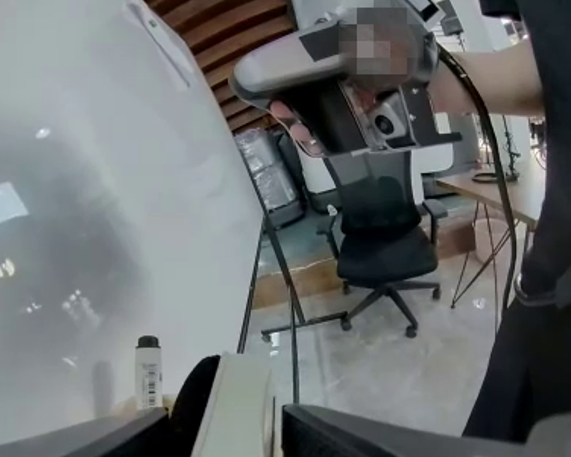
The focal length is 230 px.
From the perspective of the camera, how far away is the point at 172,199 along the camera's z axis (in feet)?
0.969

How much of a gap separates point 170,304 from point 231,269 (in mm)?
231

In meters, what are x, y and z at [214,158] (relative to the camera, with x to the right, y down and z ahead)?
(-0.174, -0.188, 0.591)

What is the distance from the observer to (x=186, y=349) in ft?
0.687

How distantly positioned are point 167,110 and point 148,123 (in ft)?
0.373

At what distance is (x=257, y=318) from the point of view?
5.506ft

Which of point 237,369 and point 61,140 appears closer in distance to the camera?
point 237,369

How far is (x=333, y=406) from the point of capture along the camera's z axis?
102.5 cm

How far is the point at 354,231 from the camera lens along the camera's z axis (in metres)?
1.588

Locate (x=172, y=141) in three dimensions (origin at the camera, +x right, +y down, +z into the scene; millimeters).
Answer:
(-180, -156, 361)

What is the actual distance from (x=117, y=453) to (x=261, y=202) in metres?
1.185

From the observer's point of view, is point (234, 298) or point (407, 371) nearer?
point (234, 298)

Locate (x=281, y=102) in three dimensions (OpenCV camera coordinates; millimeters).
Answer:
(1, -102, 188)

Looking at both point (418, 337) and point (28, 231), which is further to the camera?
point (418, 337)

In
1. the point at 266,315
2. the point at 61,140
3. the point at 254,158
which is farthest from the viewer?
the point at 254,158

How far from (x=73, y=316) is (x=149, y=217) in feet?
0.485

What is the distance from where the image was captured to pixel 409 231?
54.67 inches

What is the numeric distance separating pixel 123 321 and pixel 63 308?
2.17 inches

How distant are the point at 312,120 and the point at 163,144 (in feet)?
0.783

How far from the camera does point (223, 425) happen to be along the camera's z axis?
6.6 centimetres

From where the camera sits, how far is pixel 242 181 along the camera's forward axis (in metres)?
0.867

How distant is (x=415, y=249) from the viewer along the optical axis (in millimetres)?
1244

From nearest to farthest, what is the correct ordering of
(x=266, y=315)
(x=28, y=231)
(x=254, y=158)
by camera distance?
(x=28, y=231)
(x=266, y=315)
(x=254, y=158)
